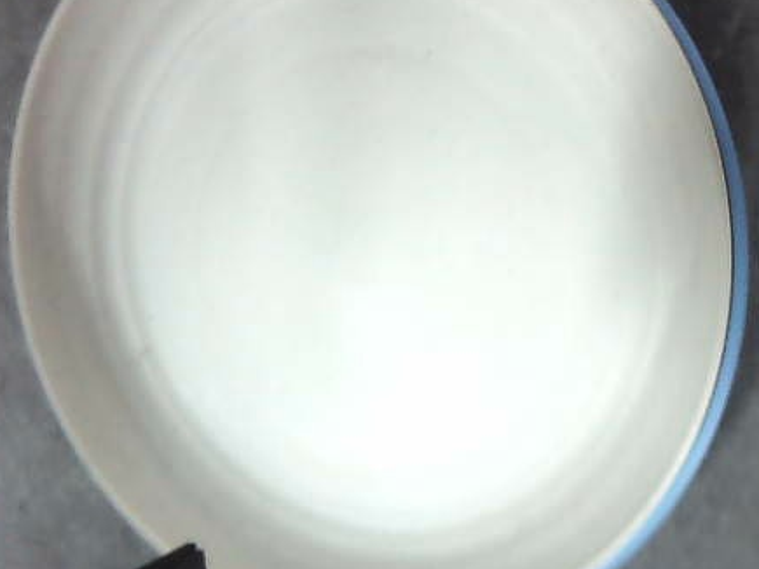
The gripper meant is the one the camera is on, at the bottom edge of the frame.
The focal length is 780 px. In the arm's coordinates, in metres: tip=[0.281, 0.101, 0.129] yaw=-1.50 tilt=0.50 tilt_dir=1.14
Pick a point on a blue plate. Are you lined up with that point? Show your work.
Blue plate: pixel (724, 295)
Going straight down, the gripper lands at: (640, 455)
Gap right in the picture ≈ 0.020 m
Gap up in the picture ≈ 0.041 m
Picture right, in the arm's axes = (cos(yaw), sin(yaw)) = (cos(-1.50), sin(-1.50)) = (0.071, -0.997)
Picture up, in the arm's axes = (-sin(yaw), cos(yaw)) = (0.997, 0.071)
Move = gap right × picture right + gap up × picture up = 0.020 × (0.071, -0.997) + 0.041 × (0.997, 0.071) = (0.042, -0.017) m
Target = tip + move = (0.281, 0.101) + (0.042, -0.017) = (0.323, 0.084) m
Distance to move = √(0.042² + (-0.017)²) = 0.045 m
Lined up (within 0.02 m)? 0.045 ≥ 0.02, so no
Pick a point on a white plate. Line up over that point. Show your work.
White plate: pixel (367, 295)
Going straight down, the gripper lands at: (640, 455)
Gap right in the picture ≈ -0.087 m
Gap up in the picture ≈ 0.037 m
Picture right, in the arm's axes = (cos(yaw), sin(yaw)) = (cos(-1.50), sin(-1.50)) = (0.071, -0.997)
Picture up, in the arm's axes = (-sin(yaw), cos(yaw)) = (0.997, 0.071)
Move = gap right × picture right + gap up × picture up = -0.087 × (0.071, -0.997) + 0.037 × (0.997, 0.071) = (0.031, 0.089) m
Target = tip + move = (0.281, 0.101) + (0.031, 0.089) = (0.312, 0.190) m
Distance to move = √(0.031² + 0.089²) = 0.094 m
Lined up to begin with (within 0.02 m)? 0.094 ≥ 0.02, so no
